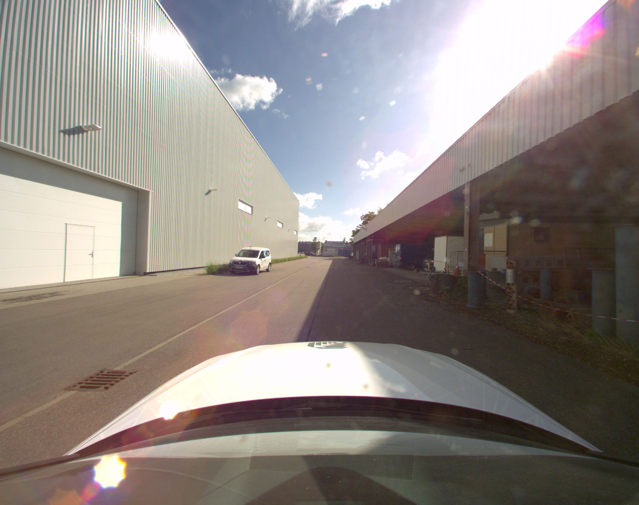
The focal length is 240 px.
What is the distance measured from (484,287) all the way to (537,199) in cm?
1139

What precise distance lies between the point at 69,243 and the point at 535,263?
1621 centimetres

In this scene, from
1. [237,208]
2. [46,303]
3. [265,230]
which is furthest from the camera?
[265,230]

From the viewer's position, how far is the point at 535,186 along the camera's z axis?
12343mm

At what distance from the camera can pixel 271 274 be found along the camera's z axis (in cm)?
1611

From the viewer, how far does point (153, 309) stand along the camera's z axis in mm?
6310

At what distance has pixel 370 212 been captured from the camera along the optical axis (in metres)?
69.1

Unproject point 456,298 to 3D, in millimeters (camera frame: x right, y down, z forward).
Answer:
(4154, 1465, 7486)

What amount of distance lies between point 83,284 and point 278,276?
8.68 metres

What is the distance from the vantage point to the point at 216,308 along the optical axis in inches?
268

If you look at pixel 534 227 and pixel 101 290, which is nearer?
pixel 101 290

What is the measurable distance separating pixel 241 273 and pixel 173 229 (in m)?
4.79

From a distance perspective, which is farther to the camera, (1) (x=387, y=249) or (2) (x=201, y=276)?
(1) (x=387, y=249)

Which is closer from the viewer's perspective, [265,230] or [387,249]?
[387,249]

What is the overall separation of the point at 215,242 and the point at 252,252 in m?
4.35

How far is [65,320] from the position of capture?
5069mm

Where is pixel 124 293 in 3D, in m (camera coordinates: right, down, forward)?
(-6.75, 1.40, 8.07)

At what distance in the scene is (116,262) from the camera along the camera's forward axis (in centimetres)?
1146

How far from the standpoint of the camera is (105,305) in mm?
6497

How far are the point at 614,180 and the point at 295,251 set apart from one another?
51.4 meters

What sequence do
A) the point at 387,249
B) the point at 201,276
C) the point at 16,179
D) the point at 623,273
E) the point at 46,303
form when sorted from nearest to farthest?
the point at 623,273
the point at 46,303
the point at 16,179
the point at 201,276
the point at 387,249

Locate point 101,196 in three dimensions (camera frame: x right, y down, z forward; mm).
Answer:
(-9926, -2409, 10681)

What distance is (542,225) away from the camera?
892cm
